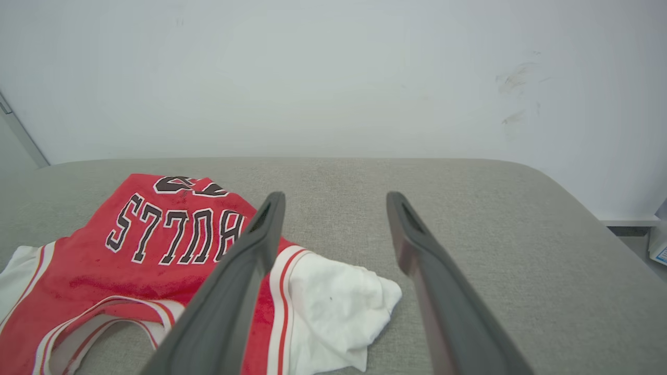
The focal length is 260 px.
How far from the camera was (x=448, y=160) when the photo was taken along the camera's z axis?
1.591 feet

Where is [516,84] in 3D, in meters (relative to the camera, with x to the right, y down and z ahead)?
(0.411, -0.221, 0.555)

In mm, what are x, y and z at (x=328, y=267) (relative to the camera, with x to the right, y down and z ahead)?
(-3, 71, 214)

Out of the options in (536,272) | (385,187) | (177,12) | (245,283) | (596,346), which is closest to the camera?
(245,283)

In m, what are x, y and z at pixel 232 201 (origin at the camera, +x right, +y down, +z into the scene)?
(-0.113, 0.020, 0.287)

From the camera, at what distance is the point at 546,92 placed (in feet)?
1.82

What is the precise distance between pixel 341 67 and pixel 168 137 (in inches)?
20.59

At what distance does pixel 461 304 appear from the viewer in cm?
6.2

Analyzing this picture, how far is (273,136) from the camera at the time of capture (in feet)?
2.22

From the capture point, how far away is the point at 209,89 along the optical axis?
63.0 cm

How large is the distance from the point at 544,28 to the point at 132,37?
0.91 meters

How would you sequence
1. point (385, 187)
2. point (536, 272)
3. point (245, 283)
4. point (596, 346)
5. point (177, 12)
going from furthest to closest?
point (177, 12)
point (385, 187)
point (536, 272)
point (596, 346)
point (245, 283)

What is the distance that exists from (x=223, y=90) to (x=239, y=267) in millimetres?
657

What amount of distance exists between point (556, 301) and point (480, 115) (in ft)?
1.58

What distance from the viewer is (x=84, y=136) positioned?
74.3 centimetres

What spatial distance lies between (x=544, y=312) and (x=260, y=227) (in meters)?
0.27

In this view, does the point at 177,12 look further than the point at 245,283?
Yes

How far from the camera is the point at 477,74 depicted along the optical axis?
553 millimetres

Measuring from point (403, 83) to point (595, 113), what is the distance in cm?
46.1

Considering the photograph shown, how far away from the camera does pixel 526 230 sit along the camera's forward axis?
30.6cm

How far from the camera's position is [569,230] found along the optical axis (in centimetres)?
30.6

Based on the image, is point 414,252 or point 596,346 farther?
point 596,346

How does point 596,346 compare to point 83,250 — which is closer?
point 596,346
